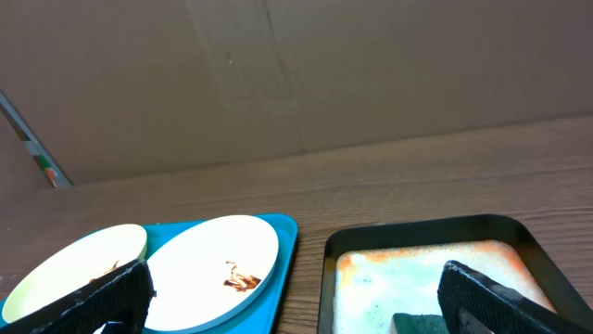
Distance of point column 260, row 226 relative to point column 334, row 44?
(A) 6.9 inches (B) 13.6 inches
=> (B) 13.6 inches
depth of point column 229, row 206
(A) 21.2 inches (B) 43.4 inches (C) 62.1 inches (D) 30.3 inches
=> (A) 21.2 inches
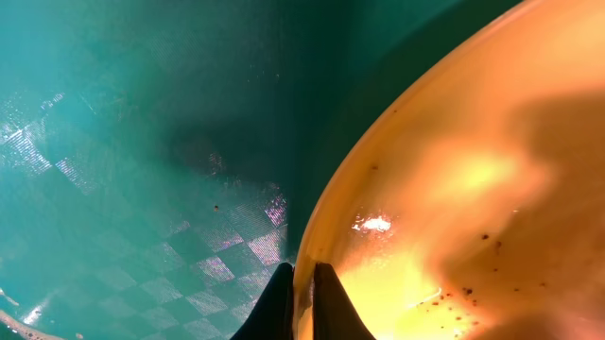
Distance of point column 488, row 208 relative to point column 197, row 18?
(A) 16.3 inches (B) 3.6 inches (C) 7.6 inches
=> (B) 3.6 inches
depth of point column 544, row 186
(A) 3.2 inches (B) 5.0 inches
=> (A) 3.2 inches
